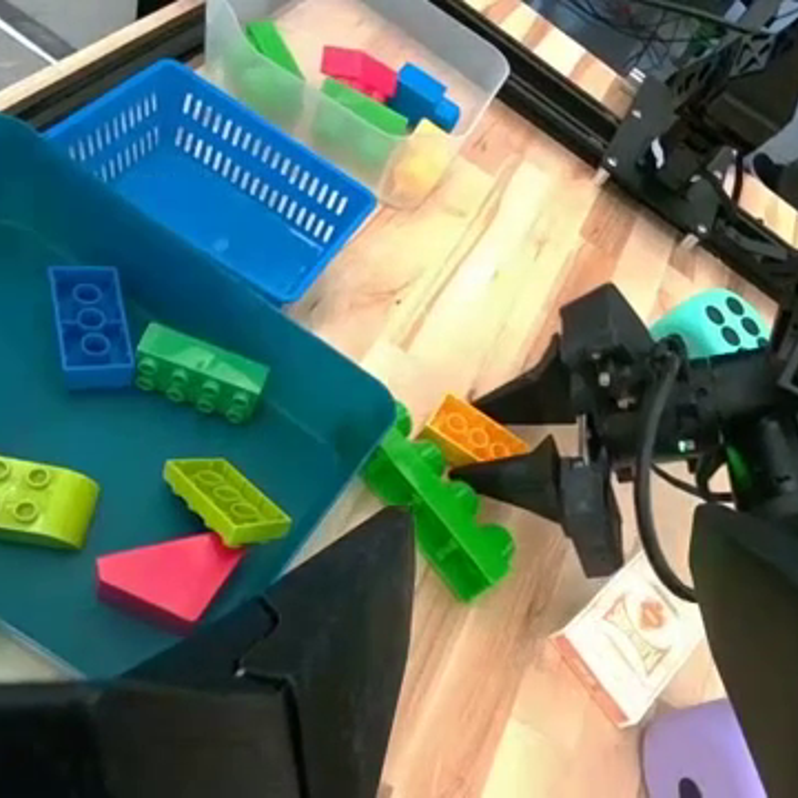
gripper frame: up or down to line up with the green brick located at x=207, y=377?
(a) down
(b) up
a
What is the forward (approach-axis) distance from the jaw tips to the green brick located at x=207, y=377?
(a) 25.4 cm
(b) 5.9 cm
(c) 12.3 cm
a
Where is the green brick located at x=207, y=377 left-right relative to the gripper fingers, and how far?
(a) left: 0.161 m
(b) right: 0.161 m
a
